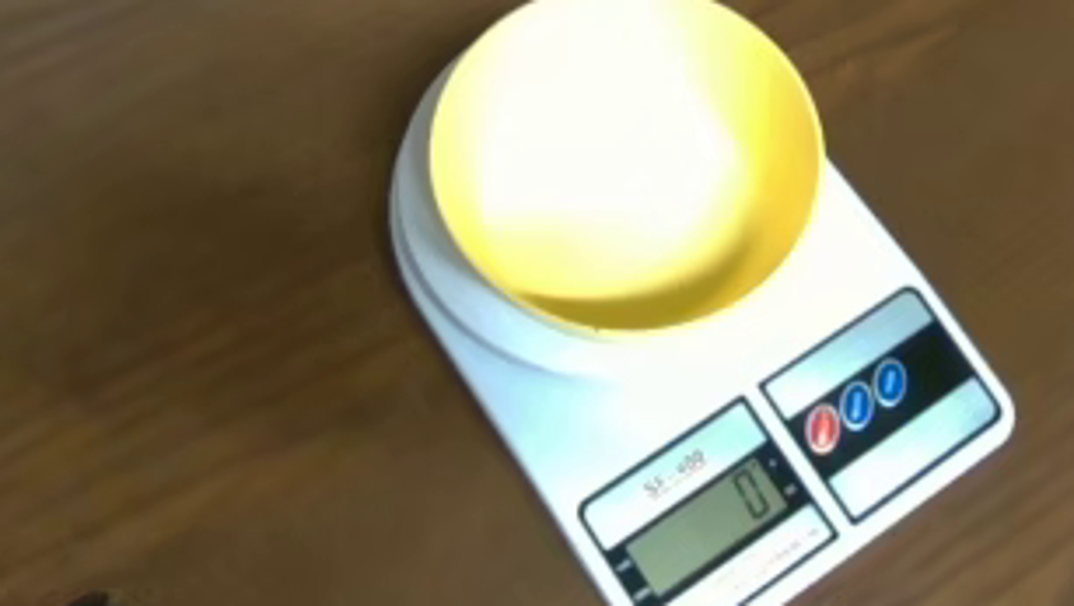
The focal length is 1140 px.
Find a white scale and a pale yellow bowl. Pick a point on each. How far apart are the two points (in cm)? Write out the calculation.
White scale: at (736, 443), depth: about 37.6 cm
Pale yellow bowl: at (627, 138), depth: about 39.4 cm
Offset across the image: about 10.9 cm
Depth offset = 39.4 - 37.6 = 1.8 cm
Total distance = sqrt(offset across the image^2 + depth offset^2) = sqrt(10.9^2 + 1.8^2) = 11.0 cm
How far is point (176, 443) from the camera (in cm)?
38.8
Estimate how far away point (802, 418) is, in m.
0.382
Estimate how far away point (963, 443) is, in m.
0.388
